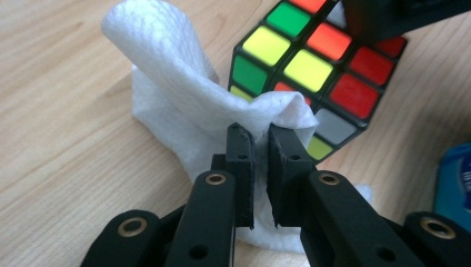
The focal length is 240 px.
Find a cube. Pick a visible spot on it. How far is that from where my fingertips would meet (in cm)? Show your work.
Where the fingertips would meet: pixel (256, 149), depth ≈ 11.4 cm
Cube: pixel (310, 66), depth ≈ 8.9 cm
Forward = object depth - fingertip depth = 8.9 - 11.4 = -2.5 cm
Right of the fingertips ≈ 1.8 cm
Down from the fingertips ≈ -3.3 cm
Straight-line distance = sqrt(forward^2 + right^2 + down^2) = sqrt((-2.5)^2 + 1.8^2 + (-3.3)^2) = 4.5 cm
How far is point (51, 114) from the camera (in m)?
0.130
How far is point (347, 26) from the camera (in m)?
0.098
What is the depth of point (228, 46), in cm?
16.4
